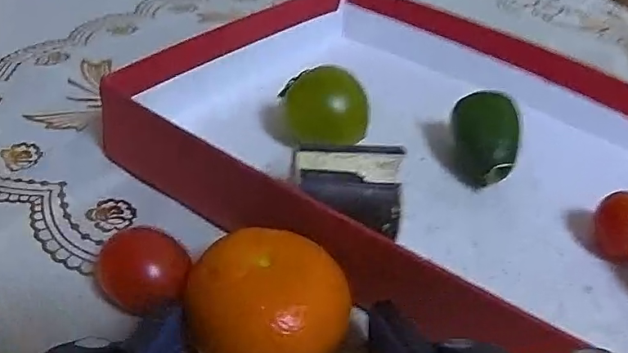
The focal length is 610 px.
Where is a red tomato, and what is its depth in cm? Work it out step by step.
Pixel: (143, 266)
Edges: (125, 310), (158, 230)
Size in the image = sqrt((158 - 125)^2 + (310 - 230)^2) = 87 px
Physical size ≈ 2.5 cm
Depth = focal length * physical size / size in the image = 610 * 2.5 / 87 = 17.5 cm
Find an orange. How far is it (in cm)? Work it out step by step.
Pixel: (266, 300)
Edges: (185, 288), (346, 329)
Size in the image = sqrt((346 - 185)^2 + (329 - 288)^2) = 166 px
Physical size ≈ 4.3 cm
Depth = focal length * physical size / size in the image = 610 * 4.3 / 166 = 15.8 cm
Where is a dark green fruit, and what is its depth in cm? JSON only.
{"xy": [484, 119], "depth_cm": 23.7}
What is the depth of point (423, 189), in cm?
23.8
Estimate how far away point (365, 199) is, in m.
0.18
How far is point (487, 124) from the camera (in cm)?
23.5
